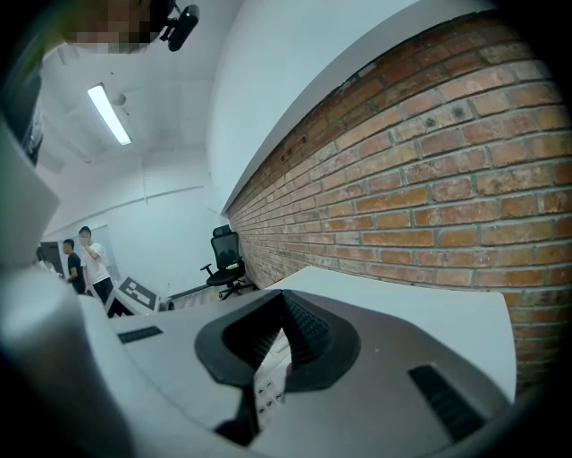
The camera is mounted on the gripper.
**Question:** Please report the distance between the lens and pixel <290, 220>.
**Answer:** From the lens, pixel <290, 220> is about 80.9 cm away.

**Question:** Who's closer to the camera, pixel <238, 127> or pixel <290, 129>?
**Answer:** In the comparison between pixel <238, 127> and pixel <290, 129>, the closer to the camera is pixel <290, 129>.

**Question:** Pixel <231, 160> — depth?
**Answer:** The distance from the camera to pixel <231, 160> comes out to 107.7 cm.

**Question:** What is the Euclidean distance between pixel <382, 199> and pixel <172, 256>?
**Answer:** The real-world distance between pixel <382, 199> and pixel <172, 256> is approximately 317.7 cm.

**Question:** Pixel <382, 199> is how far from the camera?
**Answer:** The camera sees pixel <382, 199> at a depth of 35.9 cm.

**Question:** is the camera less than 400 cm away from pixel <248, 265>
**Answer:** Yes

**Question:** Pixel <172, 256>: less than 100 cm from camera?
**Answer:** No

